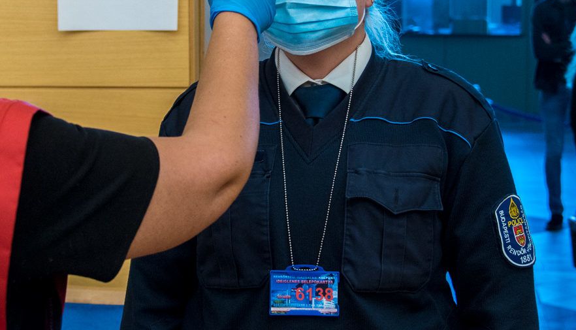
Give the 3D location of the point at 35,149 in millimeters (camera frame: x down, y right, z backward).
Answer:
(-15, -240, -900)

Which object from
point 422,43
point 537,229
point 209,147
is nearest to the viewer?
point 209,147

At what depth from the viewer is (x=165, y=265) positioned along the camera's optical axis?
5.12ft

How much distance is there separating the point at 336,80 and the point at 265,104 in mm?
126

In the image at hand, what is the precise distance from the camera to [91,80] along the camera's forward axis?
2252 mm

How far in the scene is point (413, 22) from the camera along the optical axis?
52.8ft

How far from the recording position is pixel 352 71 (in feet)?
5.28

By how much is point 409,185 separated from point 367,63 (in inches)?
9.9

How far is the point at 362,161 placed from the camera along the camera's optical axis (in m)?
1.50

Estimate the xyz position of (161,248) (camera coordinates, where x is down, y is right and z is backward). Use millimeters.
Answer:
(86, -130, -982)

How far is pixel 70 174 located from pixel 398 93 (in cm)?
78

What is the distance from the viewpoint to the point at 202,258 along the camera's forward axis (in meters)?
1.52

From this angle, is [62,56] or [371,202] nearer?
[371,202]

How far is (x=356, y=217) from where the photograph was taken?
148cm

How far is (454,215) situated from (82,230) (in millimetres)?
761

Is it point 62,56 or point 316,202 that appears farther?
point 62,56

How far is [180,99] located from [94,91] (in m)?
0.71

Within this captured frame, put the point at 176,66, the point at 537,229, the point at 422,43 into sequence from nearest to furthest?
the point at 176,66, the point at 537,229, the point at 422,43

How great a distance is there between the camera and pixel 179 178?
962 millimetres

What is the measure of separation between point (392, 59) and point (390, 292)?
415mm

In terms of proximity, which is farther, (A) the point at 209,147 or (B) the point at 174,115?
(B) the point at 174,115

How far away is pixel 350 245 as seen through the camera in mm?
1473

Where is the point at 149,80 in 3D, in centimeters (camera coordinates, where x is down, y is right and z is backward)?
(-20, -32, -224)
